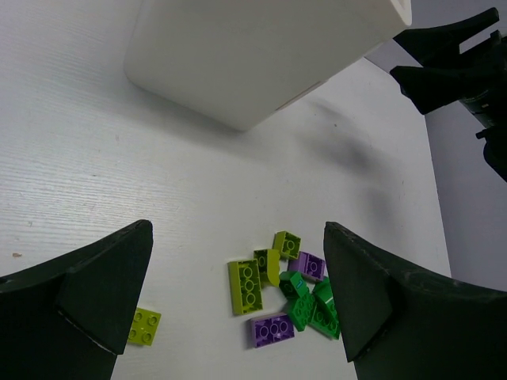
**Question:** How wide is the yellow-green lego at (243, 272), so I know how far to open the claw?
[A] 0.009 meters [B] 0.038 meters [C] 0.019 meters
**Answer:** B

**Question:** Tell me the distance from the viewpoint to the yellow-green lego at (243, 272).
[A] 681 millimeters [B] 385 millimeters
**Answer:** B

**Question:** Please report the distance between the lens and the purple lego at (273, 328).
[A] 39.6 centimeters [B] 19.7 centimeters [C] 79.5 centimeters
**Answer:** A

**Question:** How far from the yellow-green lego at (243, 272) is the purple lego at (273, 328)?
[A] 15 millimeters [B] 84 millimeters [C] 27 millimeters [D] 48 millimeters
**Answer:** B

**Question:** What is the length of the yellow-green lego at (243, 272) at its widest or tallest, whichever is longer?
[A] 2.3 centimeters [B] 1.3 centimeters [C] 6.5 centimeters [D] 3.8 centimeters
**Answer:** C

